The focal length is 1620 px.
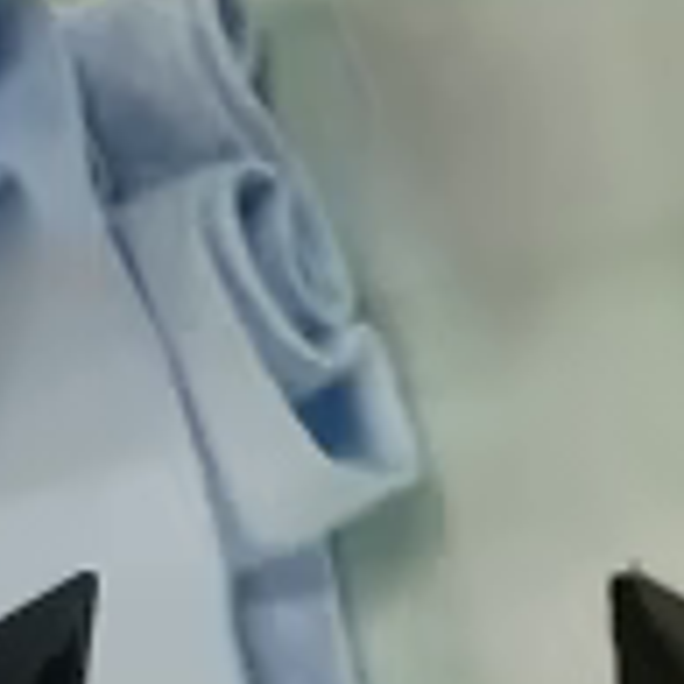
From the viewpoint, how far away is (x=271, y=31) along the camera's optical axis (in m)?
0.245

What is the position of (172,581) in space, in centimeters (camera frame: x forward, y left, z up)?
(26.4, 2.8, -3.9)

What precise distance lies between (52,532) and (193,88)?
8.2 cm

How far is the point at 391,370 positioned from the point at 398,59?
0.047 meters

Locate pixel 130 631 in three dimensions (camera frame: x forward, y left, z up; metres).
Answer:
(0.268, 0.035, -0.048)

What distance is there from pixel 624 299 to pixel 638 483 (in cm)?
2.7

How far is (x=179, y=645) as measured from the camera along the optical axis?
0.265m

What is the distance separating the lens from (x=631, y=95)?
0.742 feet

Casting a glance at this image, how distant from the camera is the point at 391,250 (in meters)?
0.243

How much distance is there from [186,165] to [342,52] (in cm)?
2.9

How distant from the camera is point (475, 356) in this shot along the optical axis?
0.790 ft

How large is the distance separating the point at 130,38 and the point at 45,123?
0.018m

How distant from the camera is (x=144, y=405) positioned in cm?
25.8

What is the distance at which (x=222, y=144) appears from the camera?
0.239 metres

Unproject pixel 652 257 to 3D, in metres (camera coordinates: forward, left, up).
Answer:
(0.228, -0.044, 0.012)

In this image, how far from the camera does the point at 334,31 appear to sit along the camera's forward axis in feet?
0.792

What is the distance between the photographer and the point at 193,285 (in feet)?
0.800

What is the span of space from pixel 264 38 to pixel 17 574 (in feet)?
0.331
